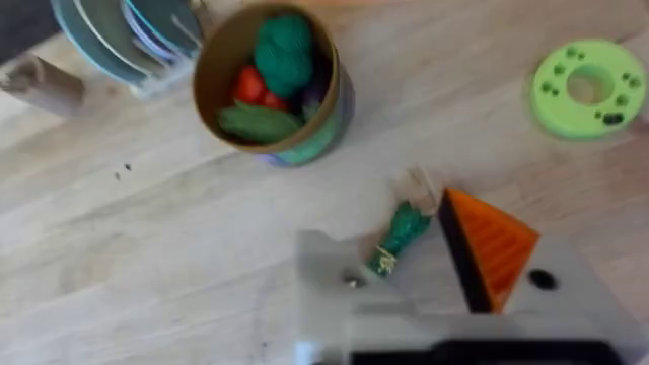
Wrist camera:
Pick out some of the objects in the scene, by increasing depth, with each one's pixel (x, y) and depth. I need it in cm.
1. green yarn ball: [282, 53], 32.7 cm
2. lime green ring: [623, 76], 33.0 cm
3. green toy vegetable: [261, 125], 35.4 cm
4. red toy tomato: [249, 88], 36.6 cm
5. red toy tomato: [270, 100], 36.7 cm
6. brown round container: [230, 47], 36.8 cm
7. blue plate: [79, 30], 37.6 cm
8. blue plate: [141, 31], 40.1 cm
9. white dish rack: [167, 73], 46.4 cm
10. brown cup: [32, 80], 46.6 cm

